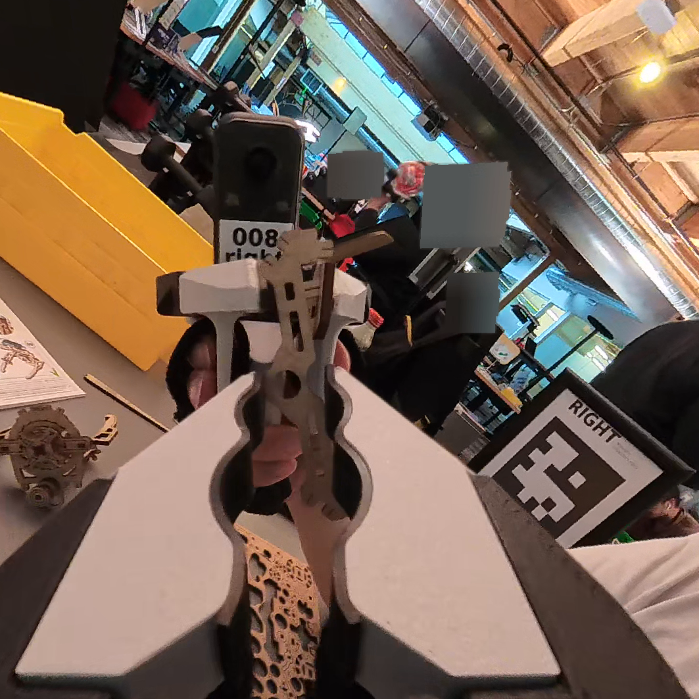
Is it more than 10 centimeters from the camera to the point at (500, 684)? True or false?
false
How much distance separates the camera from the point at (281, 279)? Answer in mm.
It's roughly 139 millimeters from the lens.
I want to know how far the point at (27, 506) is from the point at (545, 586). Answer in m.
About 0.326 meters, straight-line.
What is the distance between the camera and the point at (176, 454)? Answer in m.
Looks like 0.096 meters.
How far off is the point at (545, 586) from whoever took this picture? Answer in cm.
Its depth is about 7.4 centimeters.
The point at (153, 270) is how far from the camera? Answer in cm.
The point at (153, 270) sits about 49.1 centimeters away.
